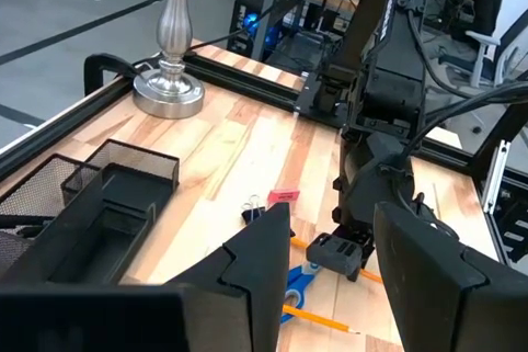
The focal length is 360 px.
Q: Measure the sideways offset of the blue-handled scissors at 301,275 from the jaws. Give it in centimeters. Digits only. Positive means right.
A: -1.2
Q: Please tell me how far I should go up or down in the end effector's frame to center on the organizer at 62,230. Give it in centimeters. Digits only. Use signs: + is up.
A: -13.0
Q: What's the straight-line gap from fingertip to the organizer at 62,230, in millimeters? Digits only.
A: 347
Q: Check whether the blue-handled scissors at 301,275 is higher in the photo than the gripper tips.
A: no
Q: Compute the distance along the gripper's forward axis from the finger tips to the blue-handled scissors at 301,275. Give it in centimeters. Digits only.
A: 28.0
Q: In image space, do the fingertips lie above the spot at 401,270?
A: yes
